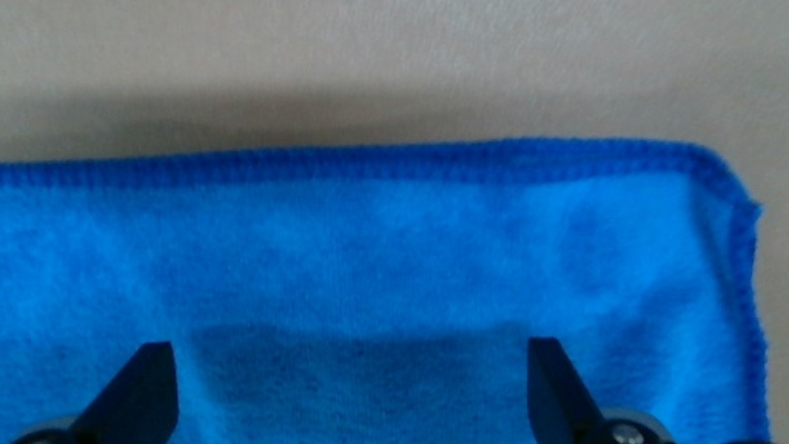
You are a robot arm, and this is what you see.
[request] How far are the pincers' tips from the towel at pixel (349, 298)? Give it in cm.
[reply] 1.8 centimeters
